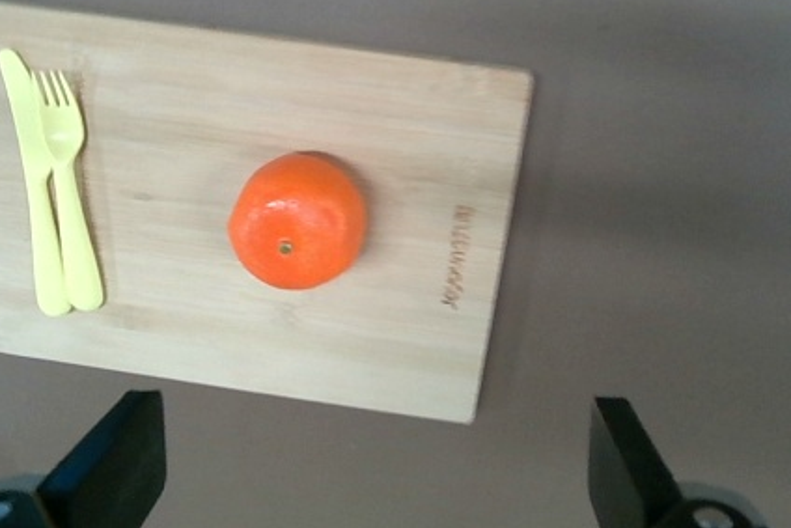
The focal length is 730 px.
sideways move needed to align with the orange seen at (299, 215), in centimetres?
left by 6
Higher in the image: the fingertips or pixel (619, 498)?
the fingertips
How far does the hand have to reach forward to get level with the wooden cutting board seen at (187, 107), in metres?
0.27
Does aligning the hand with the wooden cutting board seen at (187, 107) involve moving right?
no
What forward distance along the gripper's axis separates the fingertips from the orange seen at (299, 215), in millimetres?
223
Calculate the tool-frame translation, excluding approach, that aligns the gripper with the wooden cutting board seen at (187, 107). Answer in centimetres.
left by 13, up by 7
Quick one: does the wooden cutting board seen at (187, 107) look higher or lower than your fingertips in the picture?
higher
